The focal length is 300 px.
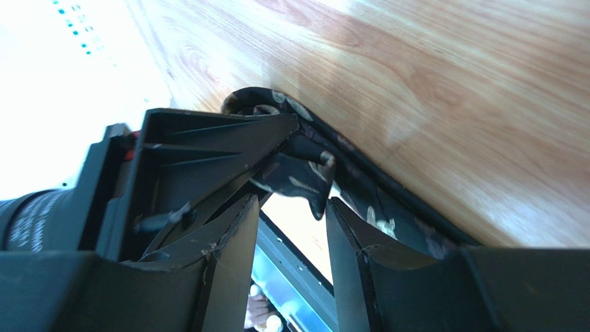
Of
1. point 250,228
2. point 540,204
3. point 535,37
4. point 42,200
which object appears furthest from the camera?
point 42,200

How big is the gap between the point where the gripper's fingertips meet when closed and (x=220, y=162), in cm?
4.0

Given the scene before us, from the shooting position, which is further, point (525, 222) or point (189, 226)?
point (189, 226)

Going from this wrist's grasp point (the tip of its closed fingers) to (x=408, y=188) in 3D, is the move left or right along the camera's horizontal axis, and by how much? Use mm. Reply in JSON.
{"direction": "right", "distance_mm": 54}

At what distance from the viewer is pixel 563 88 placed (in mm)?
71

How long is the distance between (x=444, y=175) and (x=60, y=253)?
11.8 cm

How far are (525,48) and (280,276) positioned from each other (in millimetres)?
474

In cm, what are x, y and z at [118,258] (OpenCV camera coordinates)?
(-6.4, 3.5, 11.0)

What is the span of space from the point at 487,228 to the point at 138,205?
142mm

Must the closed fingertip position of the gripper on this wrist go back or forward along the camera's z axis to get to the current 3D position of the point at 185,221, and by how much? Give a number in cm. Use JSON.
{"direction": "back", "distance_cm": 2.2}

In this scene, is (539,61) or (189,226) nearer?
(539,61)

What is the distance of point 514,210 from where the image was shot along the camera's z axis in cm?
9.9

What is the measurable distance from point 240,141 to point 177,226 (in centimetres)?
5.5

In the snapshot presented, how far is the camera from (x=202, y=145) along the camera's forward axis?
15.8cm

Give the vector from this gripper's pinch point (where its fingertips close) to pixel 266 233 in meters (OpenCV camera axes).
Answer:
(-0.033, 0.077, 0.261)

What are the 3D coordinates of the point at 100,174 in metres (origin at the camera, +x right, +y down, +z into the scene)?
(-0.088, 0.004, 0.136)

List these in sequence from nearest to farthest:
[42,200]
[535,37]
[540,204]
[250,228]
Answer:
[535,37] < [540,204] < [250,228] < [42,200]

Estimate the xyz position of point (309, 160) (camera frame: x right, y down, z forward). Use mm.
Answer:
(10, -3, 158)

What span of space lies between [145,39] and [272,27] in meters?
0.28

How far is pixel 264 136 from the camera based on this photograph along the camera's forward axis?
0.517 ft

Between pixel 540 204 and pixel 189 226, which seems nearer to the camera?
pixel 540 204

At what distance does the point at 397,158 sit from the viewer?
130mm

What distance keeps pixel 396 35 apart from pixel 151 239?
0.408 ft

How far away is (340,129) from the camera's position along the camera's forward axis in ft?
0.49

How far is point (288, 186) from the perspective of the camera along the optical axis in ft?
0.50

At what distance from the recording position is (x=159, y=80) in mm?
416

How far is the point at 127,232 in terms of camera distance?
11.8 centimetres
